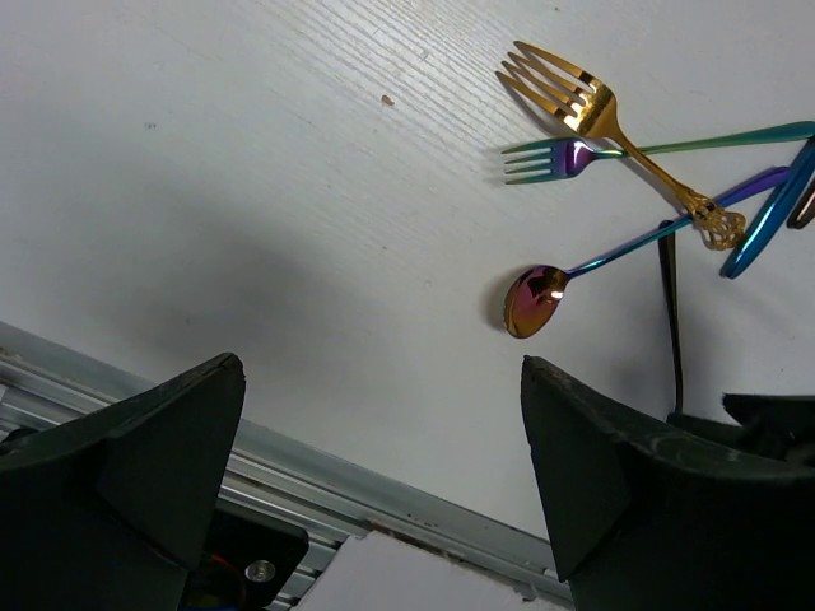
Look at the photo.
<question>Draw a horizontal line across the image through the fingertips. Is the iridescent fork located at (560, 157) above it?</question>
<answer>yes</answer>
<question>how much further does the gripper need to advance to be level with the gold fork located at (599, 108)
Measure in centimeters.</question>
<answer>17</answer>
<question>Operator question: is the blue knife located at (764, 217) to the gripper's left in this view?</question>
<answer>no</answer>
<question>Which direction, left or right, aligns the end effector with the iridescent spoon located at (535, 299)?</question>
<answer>right</answer>
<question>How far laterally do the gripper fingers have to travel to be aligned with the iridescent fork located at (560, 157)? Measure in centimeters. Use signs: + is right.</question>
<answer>10</answer>
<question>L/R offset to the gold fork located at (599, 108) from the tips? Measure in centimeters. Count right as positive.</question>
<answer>11</answer>
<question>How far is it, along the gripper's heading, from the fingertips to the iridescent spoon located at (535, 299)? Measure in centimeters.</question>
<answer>11</answer>
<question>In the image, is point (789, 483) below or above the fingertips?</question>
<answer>below</answer>
